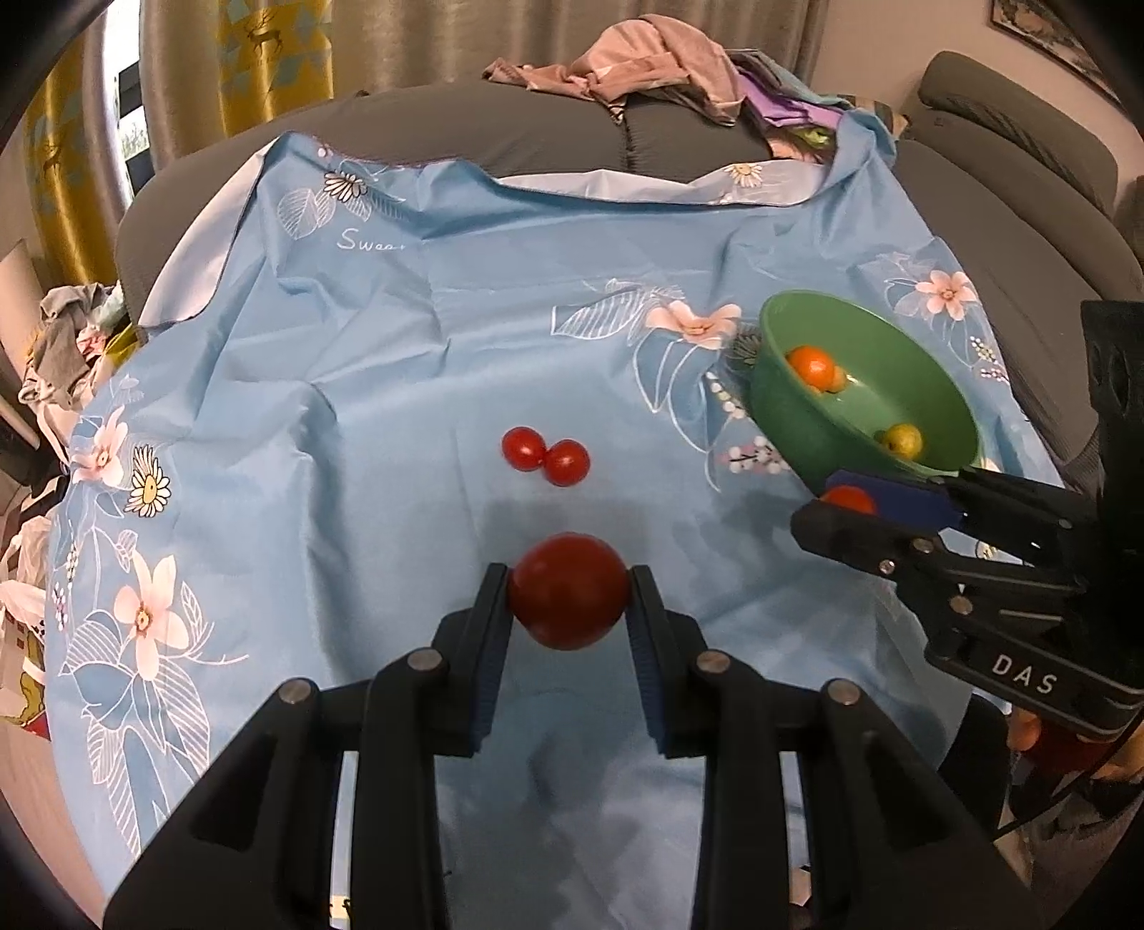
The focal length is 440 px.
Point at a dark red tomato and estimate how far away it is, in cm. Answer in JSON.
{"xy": [570, 586], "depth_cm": 10.3}
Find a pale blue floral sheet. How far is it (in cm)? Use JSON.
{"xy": [292, 482], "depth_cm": 22.6}
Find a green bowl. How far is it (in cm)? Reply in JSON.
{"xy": [824, 434], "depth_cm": 22.7}
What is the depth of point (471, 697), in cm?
7.1
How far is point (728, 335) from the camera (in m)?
0.33
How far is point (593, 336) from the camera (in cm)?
34.3
